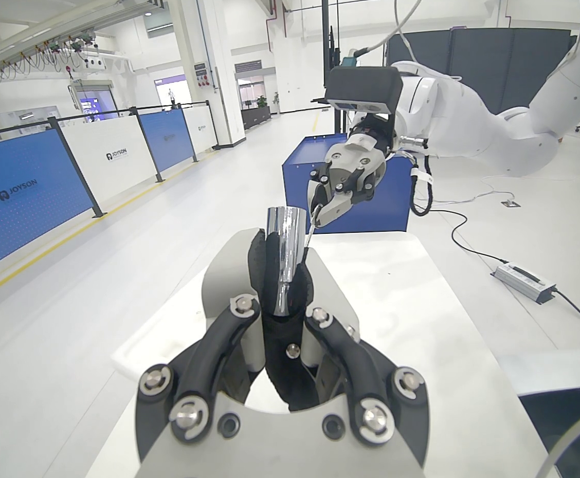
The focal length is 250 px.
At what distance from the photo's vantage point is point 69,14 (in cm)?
408.1

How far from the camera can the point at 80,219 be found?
9.749 feet

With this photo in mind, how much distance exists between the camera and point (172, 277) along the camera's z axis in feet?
5.711

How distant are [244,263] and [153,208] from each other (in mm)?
3499

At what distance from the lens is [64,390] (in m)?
1.015

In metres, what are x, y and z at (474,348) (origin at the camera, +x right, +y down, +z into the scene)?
(0.315, 0.186, 0.403)

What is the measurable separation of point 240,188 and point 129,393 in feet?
9.167

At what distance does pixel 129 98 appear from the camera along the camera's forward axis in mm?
6319

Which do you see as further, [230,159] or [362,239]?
[230,159]

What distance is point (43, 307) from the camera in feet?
5.154

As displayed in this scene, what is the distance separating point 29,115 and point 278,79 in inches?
241.54

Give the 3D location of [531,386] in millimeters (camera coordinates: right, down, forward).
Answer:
(602, 362, 554)

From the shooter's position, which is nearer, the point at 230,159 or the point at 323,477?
the point at 323,477

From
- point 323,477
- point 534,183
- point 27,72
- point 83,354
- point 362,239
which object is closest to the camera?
point 323,477

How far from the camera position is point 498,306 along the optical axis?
1.245 meters

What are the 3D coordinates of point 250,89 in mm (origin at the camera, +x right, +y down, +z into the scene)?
(-1205, -4529, 7553)

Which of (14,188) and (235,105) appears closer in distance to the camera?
(14,188)

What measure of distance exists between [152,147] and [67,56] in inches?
138.03

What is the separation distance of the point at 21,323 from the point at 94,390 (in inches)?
39.93

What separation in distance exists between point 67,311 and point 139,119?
3.487 metres

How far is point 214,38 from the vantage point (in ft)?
16.212

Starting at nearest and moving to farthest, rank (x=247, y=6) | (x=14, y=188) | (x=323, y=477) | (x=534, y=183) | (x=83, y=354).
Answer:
1. (x=323, y=477)
2. (x=83, y=354)
3. (x=14, y=188)
4. (x=534, y=183)
5. (x=247, y=6)

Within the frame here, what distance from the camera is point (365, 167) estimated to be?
0.299 metres
